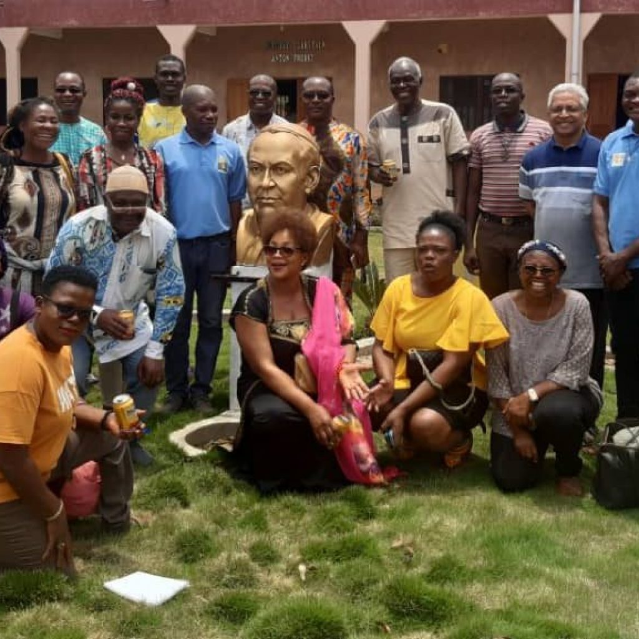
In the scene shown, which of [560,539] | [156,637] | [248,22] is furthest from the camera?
[248,22]

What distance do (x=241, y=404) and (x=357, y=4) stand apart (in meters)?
14.2

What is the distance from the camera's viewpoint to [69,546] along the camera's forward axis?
4.12m

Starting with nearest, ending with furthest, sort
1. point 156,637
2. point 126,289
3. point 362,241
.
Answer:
point 156,637, point 126,289, point 362,241

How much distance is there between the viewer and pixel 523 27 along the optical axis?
62.2 feet

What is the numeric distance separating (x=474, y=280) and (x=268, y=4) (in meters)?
12.2

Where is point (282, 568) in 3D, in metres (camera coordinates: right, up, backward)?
(-0.16, -1.06, -4.38)

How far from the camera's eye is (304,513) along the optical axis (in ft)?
16.4

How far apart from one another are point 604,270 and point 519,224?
993mm

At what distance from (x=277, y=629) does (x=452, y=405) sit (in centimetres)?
209

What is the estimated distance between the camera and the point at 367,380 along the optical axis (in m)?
7.68

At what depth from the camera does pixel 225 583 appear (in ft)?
13.8

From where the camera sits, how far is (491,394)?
545cm

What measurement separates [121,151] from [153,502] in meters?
2.19

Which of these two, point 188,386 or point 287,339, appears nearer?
point 287,339

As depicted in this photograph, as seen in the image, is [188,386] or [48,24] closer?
[188,386]

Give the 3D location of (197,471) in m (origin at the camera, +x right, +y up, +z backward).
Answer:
(-0.65, -0.81, -5.53)

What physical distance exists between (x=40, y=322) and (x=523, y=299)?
8.62 feet

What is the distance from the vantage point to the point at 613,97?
1884 centimetres

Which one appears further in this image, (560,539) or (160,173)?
(160,173)

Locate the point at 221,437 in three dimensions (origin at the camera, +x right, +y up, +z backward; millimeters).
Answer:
(-601, -728, -6344)

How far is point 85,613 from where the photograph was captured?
3904mm

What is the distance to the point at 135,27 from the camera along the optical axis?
2031 cm
